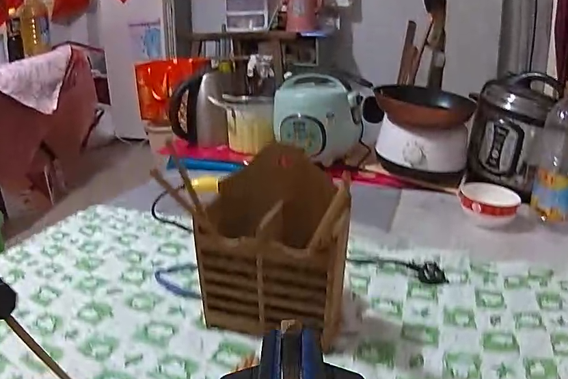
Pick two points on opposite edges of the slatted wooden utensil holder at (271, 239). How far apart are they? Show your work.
True size ≈ 20.0 cm
Opposite edges: (260, 334), (278, 144)
Size in pixels = √((278 − 260)² + (334 − 144)²) = 191 px
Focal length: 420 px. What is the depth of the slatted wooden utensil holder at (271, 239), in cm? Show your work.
Depth = focal length × true size ÷ size in pixels = 420 × 20.0 ÷ 191 = 44.0 cm
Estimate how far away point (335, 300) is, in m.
0.422
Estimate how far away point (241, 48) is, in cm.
217.5
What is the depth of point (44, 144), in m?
1.839
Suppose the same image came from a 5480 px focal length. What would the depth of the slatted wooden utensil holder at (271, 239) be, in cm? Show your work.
Depth = focal length × true size ÷ size in pixels = 5480 × 20.0 ÷ 191 = 573.8 cm
